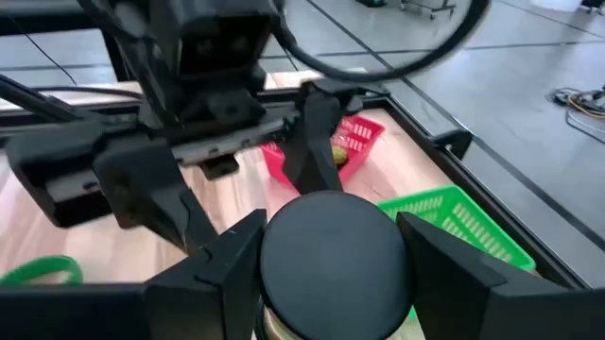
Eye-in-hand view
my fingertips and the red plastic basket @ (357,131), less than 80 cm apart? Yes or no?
yes
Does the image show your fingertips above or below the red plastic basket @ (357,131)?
below
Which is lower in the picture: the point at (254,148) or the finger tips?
the finger tips
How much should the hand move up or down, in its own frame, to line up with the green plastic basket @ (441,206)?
11.0 cm down
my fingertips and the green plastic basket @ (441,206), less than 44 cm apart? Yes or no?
yes
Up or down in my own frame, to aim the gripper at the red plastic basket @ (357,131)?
down
